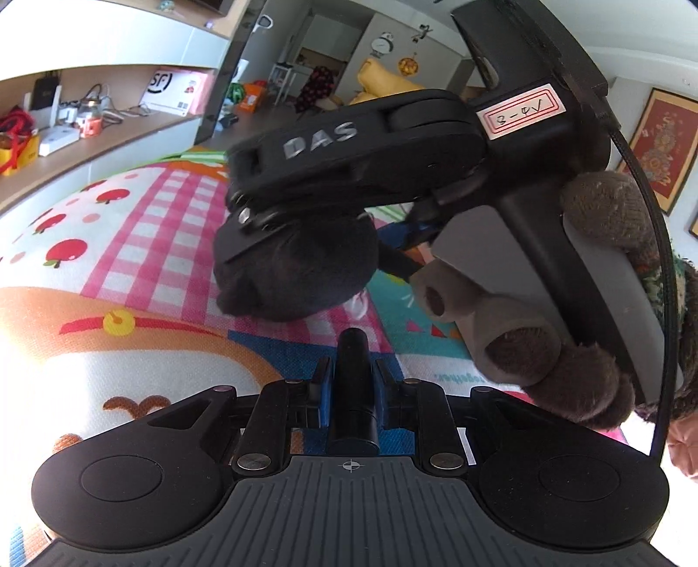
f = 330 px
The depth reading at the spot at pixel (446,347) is 244 millimeters.
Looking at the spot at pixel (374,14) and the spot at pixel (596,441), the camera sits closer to the spot at pixel (596,441).
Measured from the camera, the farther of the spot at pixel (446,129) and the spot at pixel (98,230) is the spot at pixel (98,230).
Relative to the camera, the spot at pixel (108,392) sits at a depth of 102 millimeters.
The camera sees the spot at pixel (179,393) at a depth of 121 millimeters.
